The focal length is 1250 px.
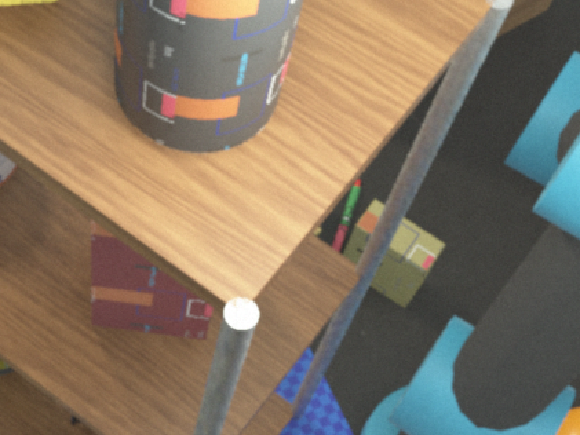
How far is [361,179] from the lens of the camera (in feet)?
3.840

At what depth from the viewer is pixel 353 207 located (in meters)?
1.150

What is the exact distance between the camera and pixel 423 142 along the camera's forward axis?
640mm

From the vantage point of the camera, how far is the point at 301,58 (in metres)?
0.512

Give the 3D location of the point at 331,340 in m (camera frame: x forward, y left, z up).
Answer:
(0.888, -0.029, -0.087)

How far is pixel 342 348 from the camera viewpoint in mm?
1092

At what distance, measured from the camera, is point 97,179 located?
475 mm

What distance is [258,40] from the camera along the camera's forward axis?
421 mm

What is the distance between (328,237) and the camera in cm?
113.9

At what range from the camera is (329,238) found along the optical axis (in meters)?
1.138
